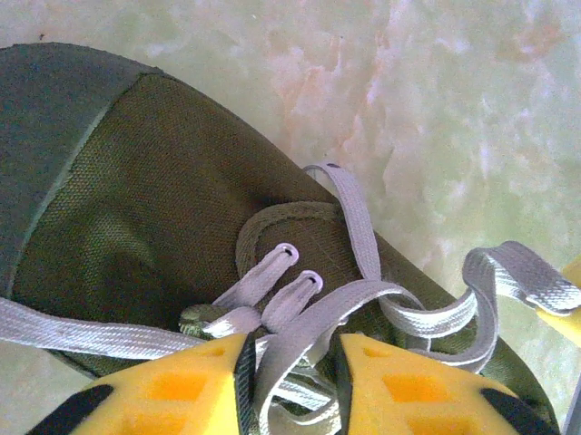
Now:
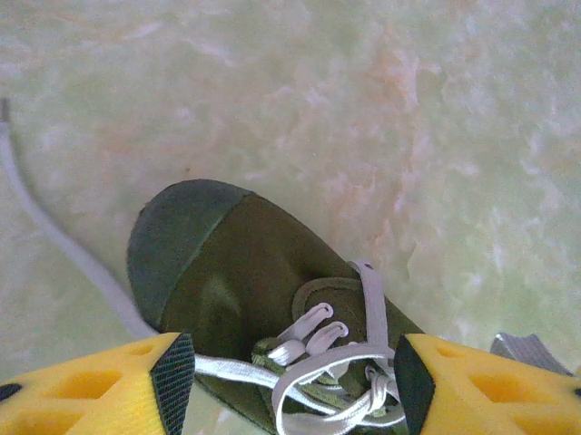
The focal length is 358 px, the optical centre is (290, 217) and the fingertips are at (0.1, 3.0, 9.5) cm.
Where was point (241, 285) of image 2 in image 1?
[150, 223]
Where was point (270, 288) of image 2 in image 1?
[198, 225]
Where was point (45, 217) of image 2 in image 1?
out of view
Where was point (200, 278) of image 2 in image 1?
[77, 216]
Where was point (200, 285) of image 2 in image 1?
[79, 227]
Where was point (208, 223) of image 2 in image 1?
[81, 122]
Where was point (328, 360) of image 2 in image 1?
[299, 342]
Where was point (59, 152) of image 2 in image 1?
out of view
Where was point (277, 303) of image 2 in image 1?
[212, 247]
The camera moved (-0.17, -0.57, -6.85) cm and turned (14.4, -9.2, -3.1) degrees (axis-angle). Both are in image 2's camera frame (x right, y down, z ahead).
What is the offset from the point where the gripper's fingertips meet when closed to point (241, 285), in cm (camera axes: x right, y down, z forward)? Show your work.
Same point in image 1: (150, 223)
Lens distortion: small
With the camera's turn undone = (150, 223) rotated by (-14.4, 9.2, 3.1) degrees = (207, 307)
Disparity in x = 207 - 241 = -34 px
Pixels from centre = 207 - 290 = -83 px
Depth = (focal length * move right - pixels from centre * move ahead) / disparity = (358 * (-0.17) - (-83) * (-6.85)) / (-34) = (-60.86 - 568.55) / (-34) = -629.41 / (-34) = 18.5 cm
Right of the camera = (x - centre x) * depth / focal length = (241 - 290) * 18.5 / 358 = -2.5 cm
Down from the camera = (y - centre y) * depth / focal length = (285 - 217) * 18.5 / 358 = 3.5 cm
Offset = (right, down, depth) - fingertips = (-2.5, 3.5, 18.5) - (0.1, 3.0, 9.5) = (-2.6, 0.5, 9.0) cm
Between the fingers? no
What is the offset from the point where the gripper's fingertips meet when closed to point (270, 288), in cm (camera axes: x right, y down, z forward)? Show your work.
Same point in image 1: (198, 225)
Lens distortion: small
With the camera's turn undone = (198, 225) rotated by (-14.4, 9.2, 3.1) degrees = (253, 313)
Disparity in y = 313 - 288 = 25 px
Pixels from centre = 313 - 217 = 96 px
Depth = (focal length * move down - pixels from centre * move ahead) / disparity = (358 * (-0.57) - 96 * (-6.85)) / 25 = (-204.06 - (-657.6)) / 25 = 453.54 / 25 = 18.1 cm
Right of the camera = (x - centre x) * depth / focal length = (270 - 290) * 18.1 / 358 = -1.0 cm
Down from the camera = (y - centre y) * depth / focal length = (288 - 217) * 18.1 / 358 = 3.6 cm
Offset = (right, down, depth) - fingertips = (-1.0, 3.6, 18.1) - (0.1, 3.0, 9.5) = (-1.1, 0.6, 8.6) cm
Between the fingers? no
